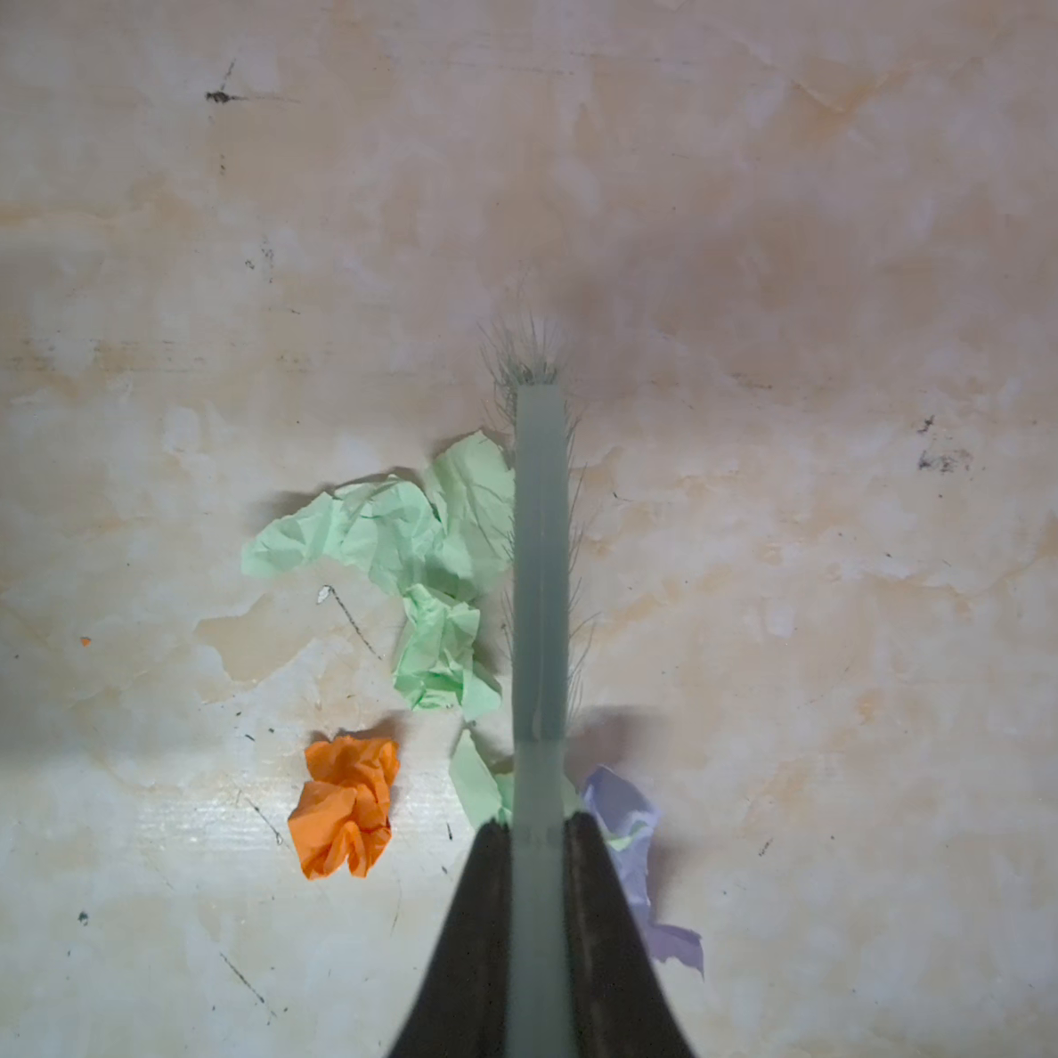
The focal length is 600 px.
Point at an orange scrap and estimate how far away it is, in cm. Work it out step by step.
Pixel: (338, 821)
Endpoints: (298, 802), (388, 813)
Apparent size = sqrt((388 - 298)**2 + (813 - 802)**2) = 91 px
Actual size ~ 3.3 cm
Depth = focal length * actual size / apparent size = 600 * 3.3 / 91 = 21.8 cm
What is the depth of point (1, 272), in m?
0.217
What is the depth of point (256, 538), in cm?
23.0
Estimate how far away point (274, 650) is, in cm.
23.2
